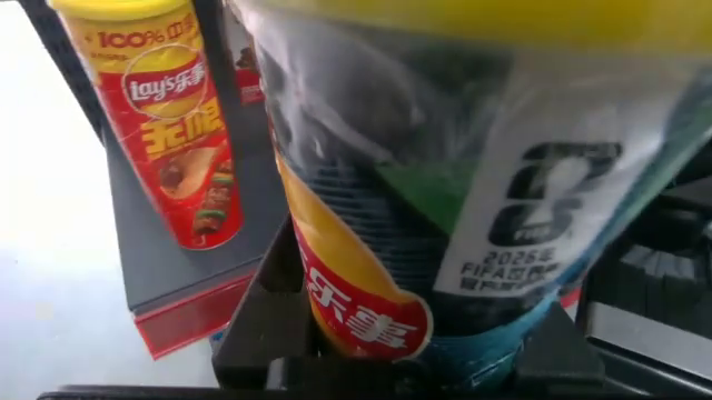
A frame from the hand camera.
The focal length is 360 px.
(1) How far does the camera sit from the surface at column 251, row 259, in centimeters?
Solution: around 31.3 cm
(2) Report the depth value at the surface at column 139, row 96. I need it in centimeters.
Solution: around 21.2 cm
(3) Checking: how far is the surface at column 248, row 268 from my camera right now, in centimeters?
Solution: around 30.8 cm
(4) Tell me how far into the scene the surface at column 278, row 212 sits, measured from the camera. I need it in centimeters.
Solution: around 35.1 cm
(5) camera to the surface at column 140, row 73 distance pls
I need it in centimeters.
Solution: around 20.3 cm
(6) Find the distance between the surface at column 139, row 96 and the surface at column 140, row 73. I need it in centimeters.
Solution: around 1.5 cm
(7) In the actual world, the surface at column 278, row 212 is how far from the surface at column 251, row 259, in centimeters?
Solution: around 5.7 cm
